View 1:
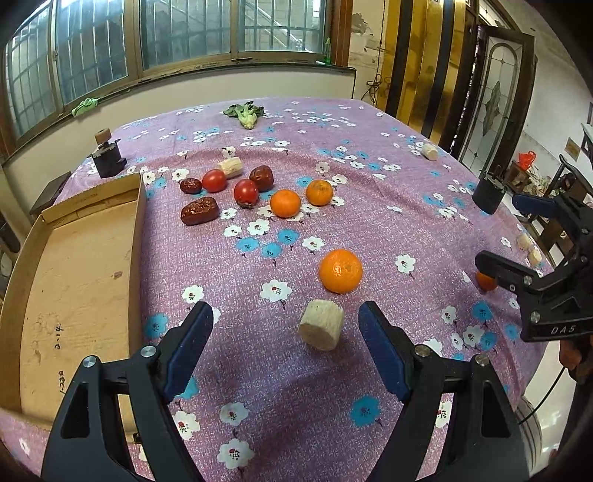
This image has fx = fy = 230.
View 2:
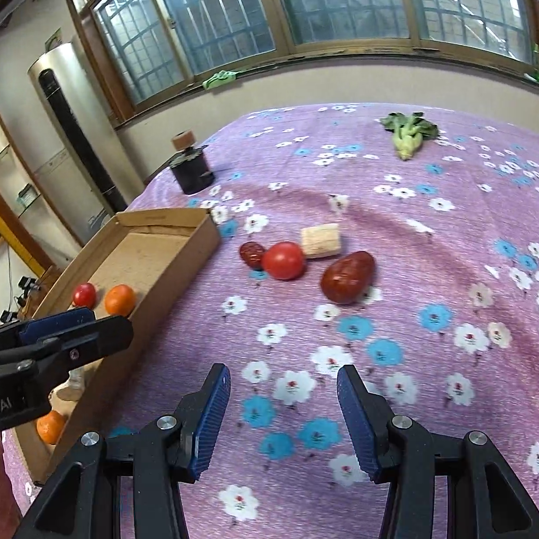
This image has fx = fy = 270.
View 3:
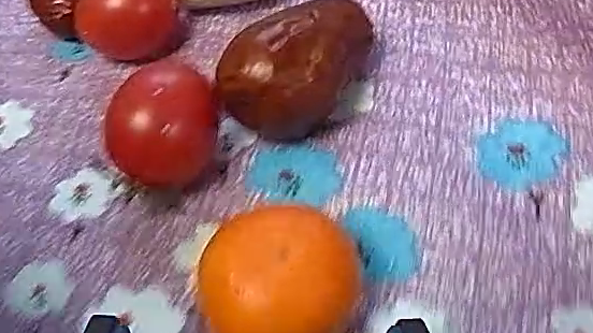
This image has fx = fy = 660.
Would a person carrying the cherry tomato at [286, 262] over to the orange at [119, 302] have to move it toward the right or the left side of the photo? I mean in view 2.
Left

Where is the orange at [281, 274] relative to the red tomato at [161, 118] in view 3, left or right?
Right

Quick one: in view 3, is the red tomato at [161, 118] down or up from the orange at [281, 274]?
Up

